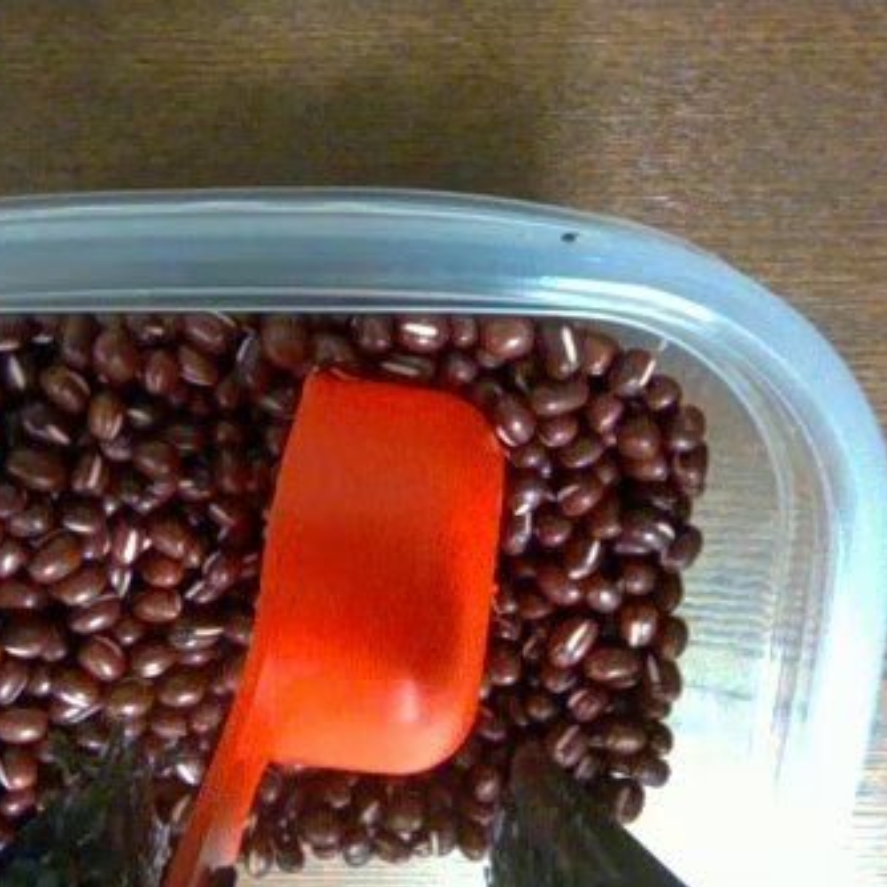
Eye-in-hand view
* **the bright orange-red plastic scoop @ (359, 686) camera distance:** 4 in
